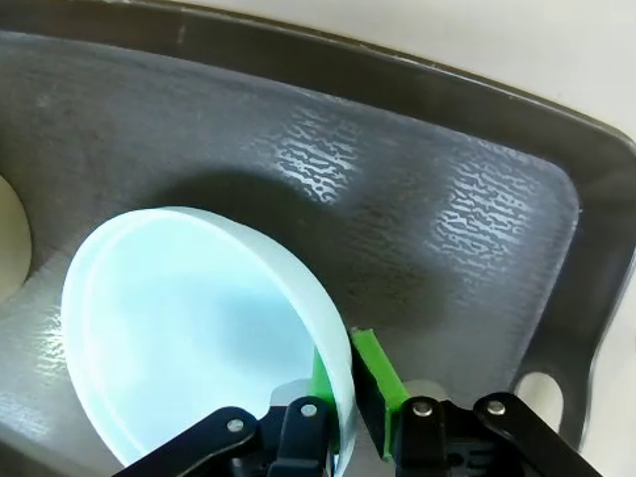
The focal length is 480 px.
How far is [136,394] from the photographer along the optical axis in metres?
0.171

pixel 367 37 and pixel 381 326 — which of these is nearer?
pixel 367 37

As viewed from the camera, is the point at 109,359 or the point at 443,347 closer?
the point at 109,359

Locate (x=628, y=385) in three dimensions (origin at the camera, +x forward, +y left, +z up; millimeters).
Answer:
(192, -151, -74)

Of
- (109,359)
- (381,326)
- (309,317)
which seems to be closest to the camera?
(309,317)

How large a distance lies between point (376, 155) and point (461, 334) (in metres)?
0.082

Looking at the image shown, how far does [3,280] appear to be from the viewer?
0.614 feet

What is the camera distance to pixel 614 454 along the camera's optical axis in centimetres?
20.4

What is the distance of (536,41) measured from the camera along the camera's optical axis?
0.511 ft

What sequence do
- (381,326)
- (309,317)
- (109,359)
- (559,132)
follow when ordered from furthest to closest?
1. (381,326)
2. (109,359)
3. (559,132)
4. (309,317)

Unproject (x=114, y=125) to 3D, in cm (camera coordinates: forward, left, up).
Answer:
(18.0, 8.3, 4.5)

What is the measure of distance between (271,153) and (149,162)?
0.166 ft

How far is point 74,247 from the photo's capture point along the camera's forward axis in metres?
0.197

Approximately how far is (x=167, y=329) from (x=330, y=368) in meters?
0.077

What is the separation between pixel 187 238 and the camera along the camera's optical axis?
0.154 m

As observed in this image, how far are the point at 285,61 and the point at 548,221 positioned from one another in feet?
0.383

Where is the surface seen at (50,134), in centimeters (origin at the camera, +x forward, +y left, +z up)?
(18.4, 11.8, 4.4)

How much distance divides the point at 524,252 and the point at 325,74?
0.338 ft

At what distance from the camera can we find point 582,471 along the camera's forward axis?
3.15 inches

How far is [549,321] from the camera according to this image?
180 mm

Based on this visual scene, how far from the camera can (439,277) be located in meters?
0.184

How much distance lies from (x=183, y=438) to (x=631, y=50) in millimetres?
202
